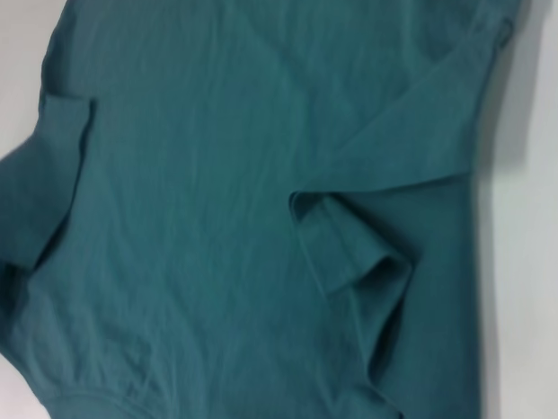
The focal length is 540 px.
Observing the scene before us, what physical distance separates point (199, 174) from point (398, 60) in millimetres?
171

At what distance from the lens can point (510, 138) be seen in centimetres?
26.5

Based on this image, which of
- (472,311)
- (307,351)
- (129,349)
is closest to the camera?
(472,311)

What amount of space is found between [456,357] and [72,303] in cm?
34.1

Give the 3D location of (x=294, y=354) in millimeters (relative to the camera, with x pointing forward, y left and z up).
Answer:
(311, -9, -83)

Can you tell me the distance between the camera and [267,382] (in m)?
0.318

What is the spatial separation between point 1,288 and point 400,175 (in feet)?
1.468

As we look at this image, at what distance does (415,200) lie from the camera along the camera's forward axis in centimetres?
28.5

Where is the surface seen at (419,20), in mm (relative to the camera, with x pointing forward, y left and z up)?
(316, -81, 109)

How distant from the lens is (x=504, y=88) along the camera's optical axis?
0.274 m

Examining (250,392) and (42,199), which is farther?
(42,199)

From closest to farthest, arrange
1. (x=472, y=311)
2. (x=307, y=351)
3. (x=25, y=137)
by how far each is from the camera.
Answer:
(x=472, y=311)
(x=307, y=351)
(x=25, y=137)

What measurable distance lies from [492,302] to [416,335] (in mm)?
39

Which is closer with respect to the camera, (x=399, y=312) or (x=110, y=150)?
(x=399, y=312)

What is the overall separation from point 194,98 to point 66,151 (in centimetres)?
17.7

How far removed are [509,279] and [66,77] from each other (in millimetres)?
506

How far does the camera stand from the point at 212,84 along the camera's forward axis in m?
0.431

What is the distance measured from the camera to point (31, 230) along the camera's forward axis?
1.752 feet

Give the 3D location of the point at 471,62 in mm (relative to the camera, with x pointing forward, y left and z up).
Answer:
(280, -98, 75)

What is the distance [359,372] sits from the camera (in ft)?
0.924

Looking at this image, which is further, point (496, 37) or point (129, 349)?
point (129, 349)

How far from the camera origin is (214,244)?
1.248 ft

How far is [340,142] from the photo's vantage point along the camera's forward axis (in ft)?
1.091
